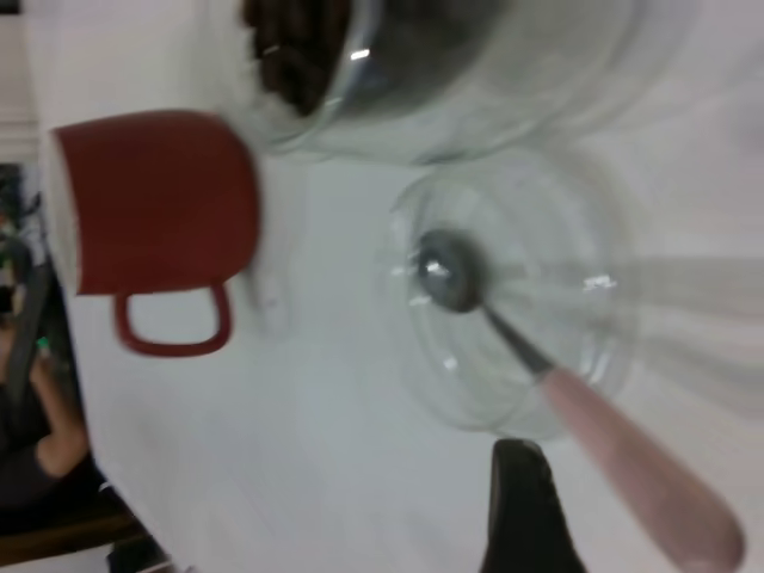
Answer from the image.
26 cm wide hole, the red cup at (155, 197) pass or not yes
